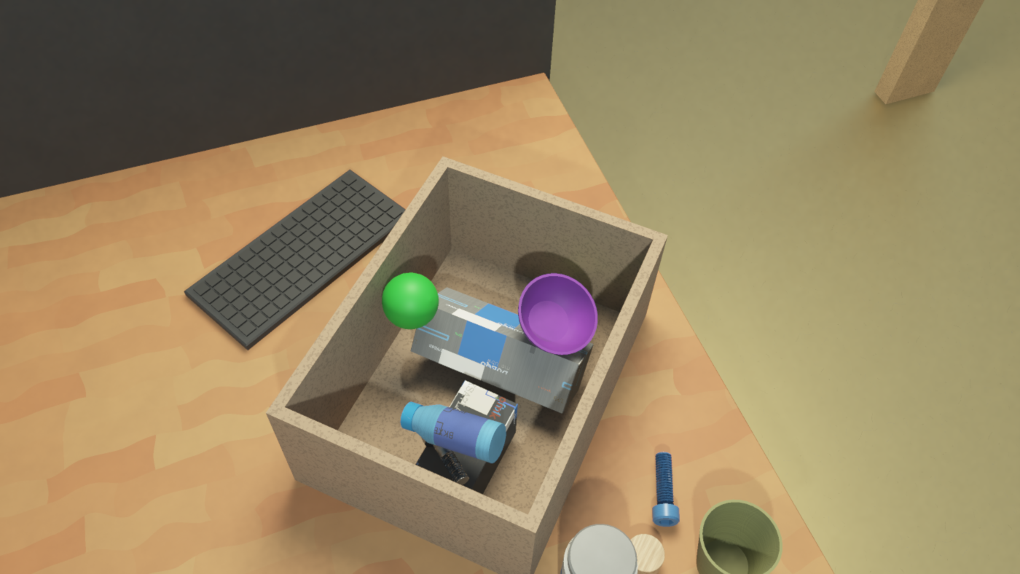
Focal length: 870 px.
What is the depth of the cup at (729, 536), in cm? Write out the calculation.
Real size ≈ 9.0 cm
Edges: (699, 536), (780, 536)
Size in pixels = 780 - 699 = 81 px
Distance from the camera = focal length × real size / size in pixels = 870 × 9.0 / 81 = 96.7 cm
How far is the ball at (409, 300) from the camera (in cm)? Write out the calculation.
Real size ≈ 6.4 cm
Edges: (382, 300), (438, 300)
Size in pixels = 438 - 382 = 56 px
Distance from the camera = focal length × real size / size in pixels = 870 × 6.4 / 56 = 99.4 cm
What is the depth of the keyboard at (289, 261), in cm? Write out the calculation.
Real size ≈ 29.8 cm
Edges: (215, 321), (378, 190)
Size in pixels = √((378 - 215)² + (321 - 190)²) = 209 px
Distance from the camera = focal length × real size / size in pixels = 870 × 29.8 / 209 = 124.0 cm
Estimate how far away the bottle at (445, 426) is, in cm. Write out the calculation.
Real size ≈ 11.3 cm
Edges: (402, 413), (502, 445)
Size in pixels = √((502 - 402)² + (445 - 413)²) = 105 px
Distance from the camera = focal length × real size / size in pixels = 870 × 11.3 / 105 = 93.6 cm
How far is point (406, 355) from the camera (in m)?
1.127
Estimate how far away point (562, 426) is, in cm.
107.4
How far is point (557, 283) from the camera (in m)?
1.046
